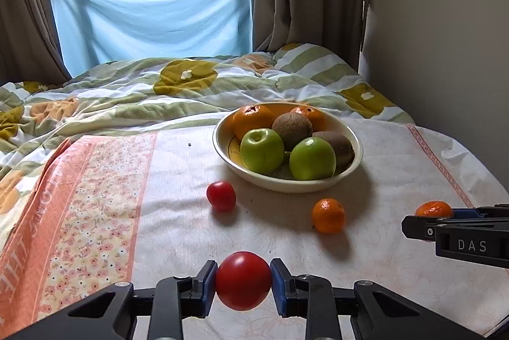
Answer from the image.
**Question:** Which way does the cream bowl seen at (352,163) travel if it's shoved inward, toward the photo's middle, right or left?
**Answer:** left

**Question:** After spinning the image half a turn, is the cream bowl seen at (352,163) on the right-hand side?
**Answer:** no

